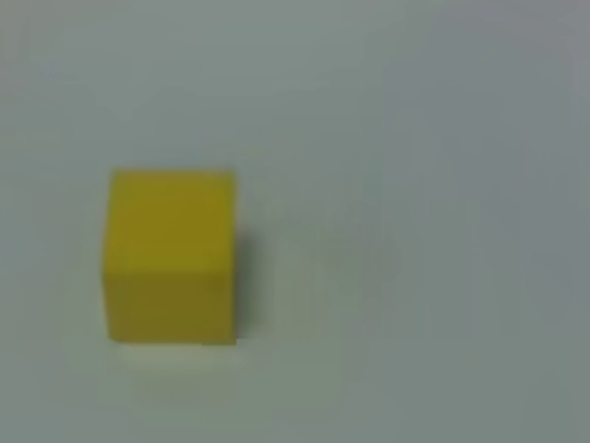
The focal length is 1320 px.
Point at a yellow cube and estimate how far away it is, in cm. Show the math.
Position in the image: (170, 226)
Opposite edges: (169, 170), (169, 342)
Size in pixels = 342 - 170 = 172 px
Actual size ~ 5.3 cm
Depth = focal length * actual size / size in pixels = 1320 * 5.3 / 172 = 40.7 cm
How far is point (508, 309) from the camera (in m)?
0.421
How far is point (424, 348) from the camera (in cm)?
41.2
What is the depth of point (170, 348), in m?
0.412
